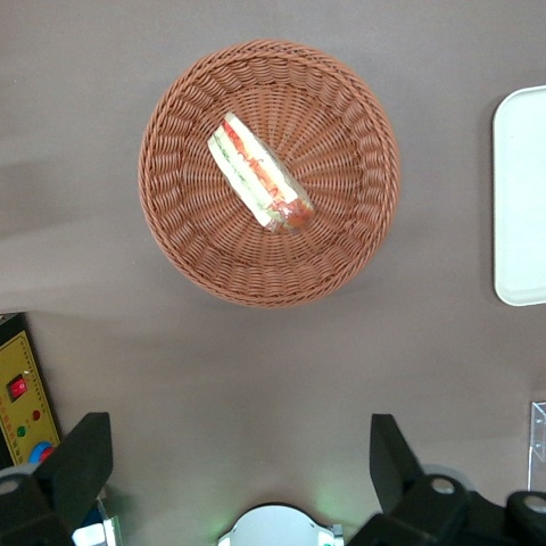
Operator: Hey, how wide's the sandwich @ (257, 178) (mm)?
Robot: 52 mm
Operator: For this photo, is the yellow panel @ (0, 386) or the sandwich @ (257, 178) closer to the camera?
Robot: the sandwich
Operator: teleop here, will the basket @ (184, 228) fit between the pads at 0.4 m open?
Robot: yes
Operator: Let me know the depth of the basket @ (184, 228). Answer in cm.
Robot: 54.5 cm
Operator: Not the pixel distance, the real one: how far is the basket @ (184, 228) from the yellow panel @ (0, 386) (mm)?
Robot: 303 mm
